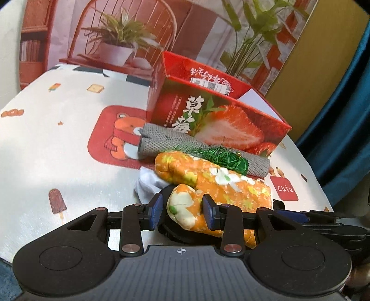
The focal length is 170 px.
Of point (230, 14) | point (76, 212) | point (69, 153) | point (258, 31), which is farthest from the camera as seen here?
point (258, 31)

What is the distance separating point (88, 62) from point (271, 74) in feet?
2.723

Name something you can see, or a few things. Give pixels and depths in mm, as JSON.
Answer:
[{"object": "orange floral oven mitt", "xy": [208, 178], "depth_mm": 196}, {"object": "table", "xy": [58, 148], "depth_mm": 228}]

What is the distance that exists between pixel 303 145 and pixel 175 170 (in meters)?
0.831

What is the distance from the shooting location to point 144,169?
0.228 m

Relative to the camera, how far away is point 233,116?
30.9 centimetres

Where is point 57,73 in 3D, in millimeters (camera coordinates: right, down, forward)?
(-383, -255, 383)

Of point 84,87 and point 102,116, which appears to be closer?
point 102,116

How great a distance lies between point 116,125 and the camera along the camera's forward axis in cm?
32.1

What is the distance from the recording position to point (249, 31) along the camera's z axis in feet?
1.788

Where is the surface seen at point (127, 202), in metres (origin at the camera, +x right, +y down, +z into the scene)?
(-0.074, 0.062, 0.222)

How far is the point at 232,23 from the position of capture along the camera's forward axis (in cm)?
52.4

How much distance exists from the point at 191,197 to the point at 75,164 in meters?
0.186

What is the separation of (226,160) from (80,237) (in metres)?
0.259

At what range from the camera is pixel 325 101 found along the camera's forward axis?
60.7 centimetres

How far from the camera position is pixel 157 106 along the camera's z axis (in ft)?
0.920

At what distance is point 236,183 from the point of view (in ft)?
0.638

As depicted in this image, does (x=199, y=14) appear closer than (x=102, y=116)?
No
